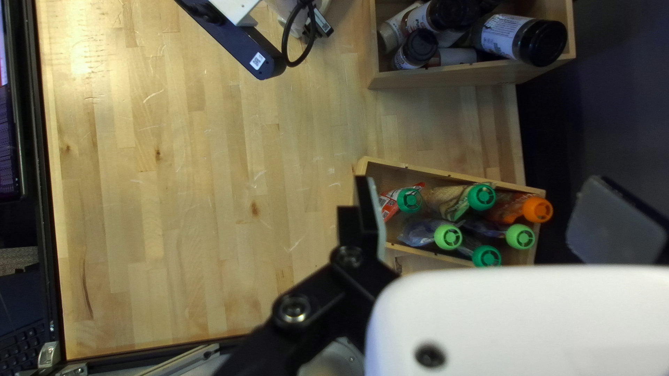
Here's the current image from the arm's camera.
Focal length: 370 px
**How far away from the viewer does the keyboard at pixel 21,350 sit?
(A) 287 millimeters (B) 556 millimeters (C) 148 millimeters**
B

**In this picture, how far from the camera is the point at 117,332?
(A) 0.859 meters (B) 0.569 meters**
B

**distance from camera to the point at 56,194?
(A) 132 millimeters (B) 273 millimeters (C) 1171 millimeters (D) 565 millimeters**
D

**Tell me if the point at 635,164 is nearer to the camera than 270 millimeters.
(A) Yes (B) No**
B

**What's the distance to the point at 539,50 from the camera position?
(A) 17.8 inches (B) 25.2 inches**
A

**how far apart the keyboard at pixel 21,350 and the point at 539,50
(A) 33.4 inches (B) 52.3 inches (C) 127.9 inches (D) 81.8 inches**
A

